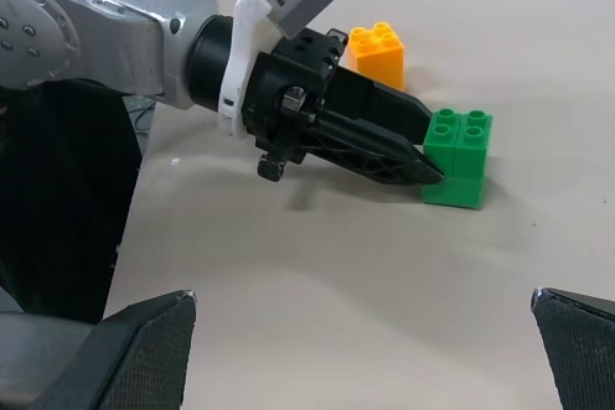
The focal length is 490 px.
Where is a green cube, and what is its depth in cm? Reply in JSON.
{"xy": [459, 157], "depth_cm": 22.9}
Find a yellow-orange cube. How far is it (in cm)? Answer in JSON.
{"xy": [376, 53], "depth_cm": 29.1}
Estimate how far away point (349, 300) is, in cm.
22.1
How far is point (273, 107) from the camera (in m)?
0.23
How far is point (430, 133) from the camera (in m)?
0.24
